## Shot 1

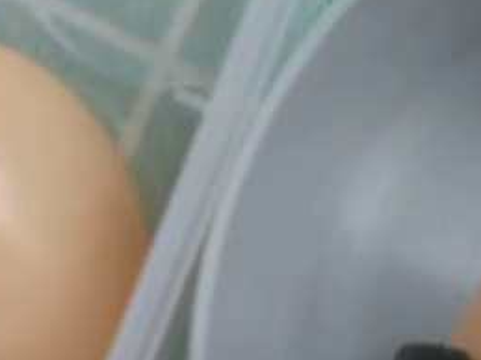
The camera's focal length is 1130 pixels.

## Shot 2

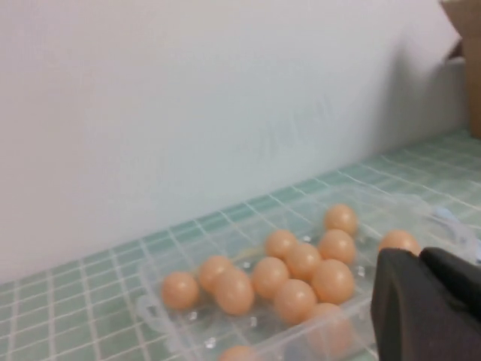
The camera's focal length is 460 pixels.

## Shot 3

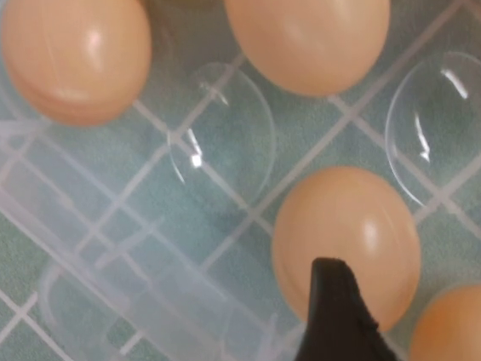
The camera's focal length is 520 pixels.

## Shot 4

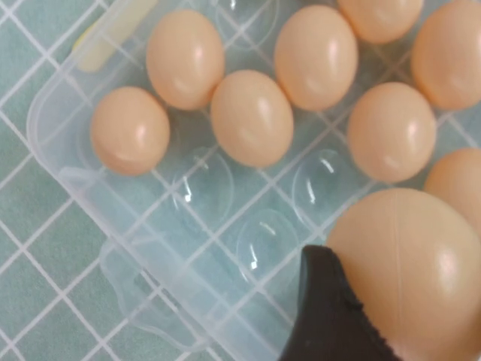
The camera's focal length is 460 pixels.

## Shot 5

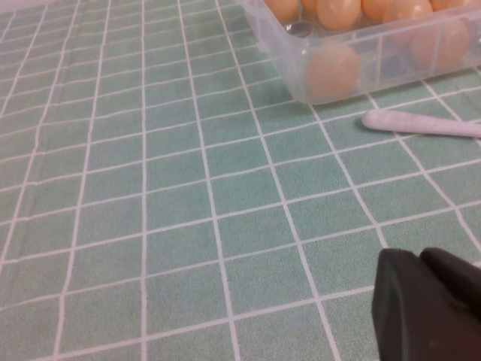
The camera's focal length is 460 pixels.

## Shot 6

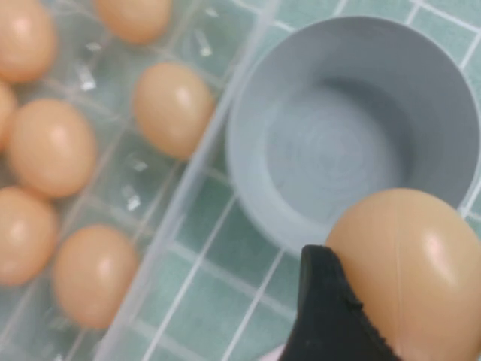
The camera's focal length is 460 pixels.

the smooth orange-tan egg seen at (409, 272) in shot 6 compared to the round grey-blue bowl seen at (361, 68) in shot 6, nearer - the smooth orange-tan egg
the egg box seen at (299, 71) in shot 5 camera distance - 354 millimetres
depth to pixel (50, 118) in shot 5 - 436 millimetres
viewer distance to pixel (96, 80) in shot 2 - 654 millimetres
